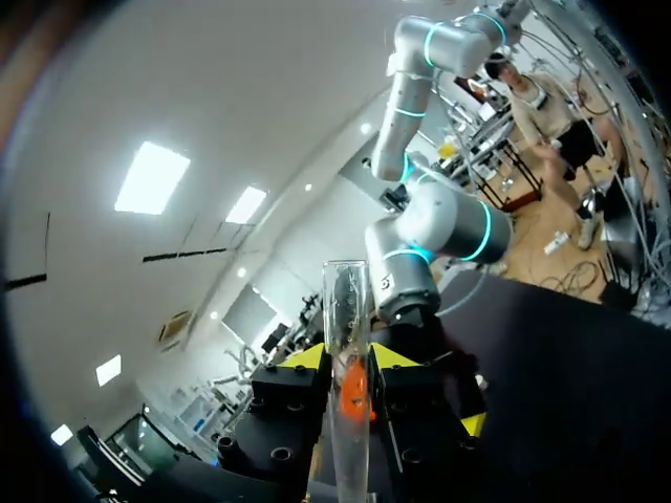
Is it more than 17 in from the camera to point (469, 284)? yes
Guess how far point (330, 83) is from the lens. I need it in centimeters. Estimated at 217.6 cm.
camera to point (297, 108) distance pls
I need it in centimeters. About 217.0 cm from the camera.
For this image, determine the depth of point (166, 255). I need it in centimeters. It's roughly 196.1 cm from the lens.
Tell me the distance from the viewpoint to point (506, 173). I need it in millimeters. 2677 mm from the camera.
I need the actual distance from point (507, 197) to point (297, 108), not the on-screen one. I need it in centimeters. approx 279.2 cm
